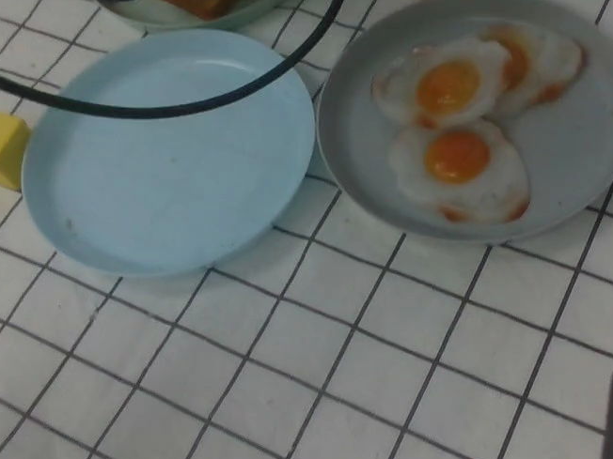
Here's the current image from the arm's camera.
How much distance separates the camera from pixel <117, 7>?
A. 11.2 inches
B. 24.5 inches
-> B. 24.5 inches
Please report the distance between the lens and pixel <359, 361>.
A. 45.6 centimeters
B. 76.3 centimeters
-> A. 45.6 centimeters
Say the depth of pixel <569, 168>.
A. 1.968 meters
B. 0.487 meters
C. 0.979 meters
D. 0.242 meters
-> B. 0.487 meters
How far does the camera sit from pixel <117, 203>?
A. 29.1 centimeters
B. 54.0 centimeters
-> B. 54.0 centimeters
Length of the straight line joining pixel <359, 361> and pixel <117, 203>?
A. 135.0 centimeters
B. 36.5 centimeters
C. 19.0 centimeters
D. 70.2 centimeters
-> C. 19.0 centimeters
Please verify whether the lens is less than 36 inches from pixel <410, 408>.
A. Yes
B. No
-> A. Yes
